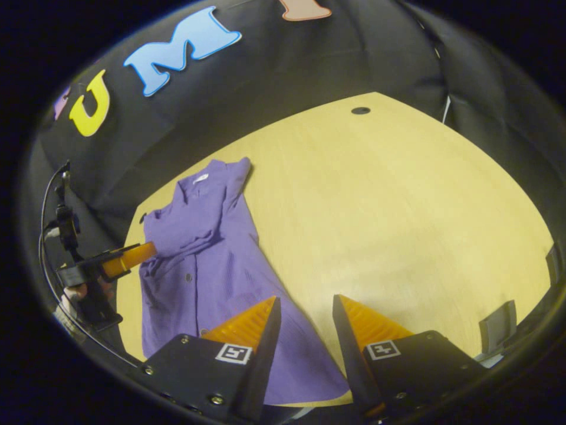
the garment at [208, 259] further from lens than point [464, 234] Yes.
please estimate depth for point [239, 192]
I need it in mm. Around 398 mm.
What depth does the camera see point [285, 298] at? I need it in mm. Around 214 mm.
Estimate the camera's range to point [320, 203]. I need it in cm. Around 29 cm.
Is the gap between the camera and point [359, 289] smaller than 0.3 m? Yes.
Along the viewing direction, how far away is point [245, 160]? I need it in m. Around 0.43 m.
